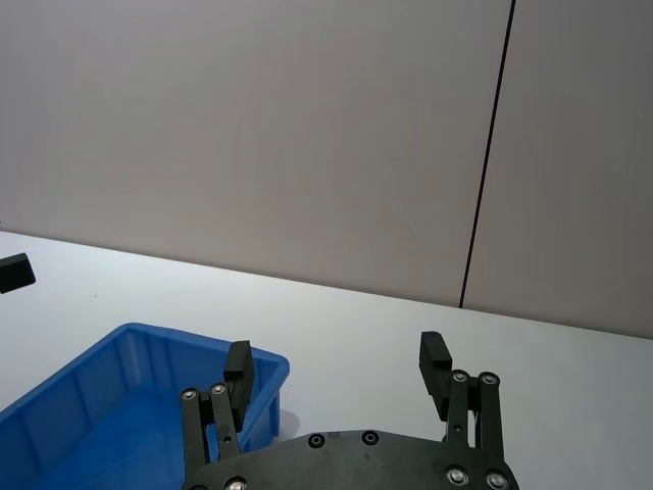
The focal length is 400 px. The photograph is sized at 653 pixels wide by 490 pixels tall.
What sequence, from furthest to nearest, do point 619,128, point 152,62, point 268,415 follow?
point 152,62 > point 619,128 > point 268,415

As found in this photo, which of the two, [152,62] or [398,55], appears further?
[152,62]

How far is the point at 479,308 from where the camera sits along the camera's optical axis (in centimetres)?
55.8

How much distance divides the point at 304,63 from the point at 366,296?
1.071 feet

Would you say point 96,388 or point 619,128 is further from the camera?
point 619,128

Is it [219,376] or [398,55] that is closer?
[219,376]

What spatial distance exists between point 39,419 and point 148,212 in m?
0.414

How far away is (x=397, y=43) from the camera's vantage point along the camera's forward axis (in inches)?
18.45

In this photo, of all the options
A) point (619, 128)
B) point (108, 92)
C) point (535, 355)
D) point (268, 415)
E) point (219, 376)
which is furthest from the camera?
point (108, 92)

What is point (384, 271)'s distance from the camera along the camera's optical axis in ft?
1.912

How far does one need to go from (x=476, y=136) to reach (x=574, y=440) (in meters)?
0.332

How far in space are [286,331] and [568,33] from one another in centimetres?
45.7

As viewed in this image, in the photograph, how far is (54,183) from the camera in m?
0.696

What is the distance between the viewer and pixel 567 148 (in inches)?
17.74

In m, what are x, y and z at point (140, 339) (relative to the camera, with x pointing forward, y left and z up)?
(0.387, 0.179, -0.091)

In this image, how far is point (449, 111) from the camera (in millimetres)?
477

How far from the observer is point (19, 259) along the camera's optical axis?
229mm

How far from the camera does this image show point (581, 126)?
439 millimetres

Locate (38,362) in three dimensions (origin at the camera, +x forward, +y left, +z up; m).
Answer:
(0.448, 0.323, -0.132)

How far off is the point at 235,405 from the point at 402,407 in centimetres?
30.1

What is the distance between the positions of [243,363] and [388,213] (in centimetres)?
42.1

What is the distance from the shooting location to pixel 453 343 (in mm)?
489

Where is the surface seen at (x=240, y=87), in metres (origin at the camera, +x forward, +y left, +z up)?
(0.547, 0.116, 0.216)
